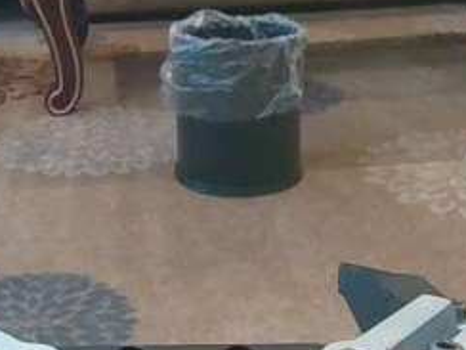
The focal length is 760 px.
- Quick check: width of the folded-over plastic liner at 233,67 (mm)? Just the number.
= 218
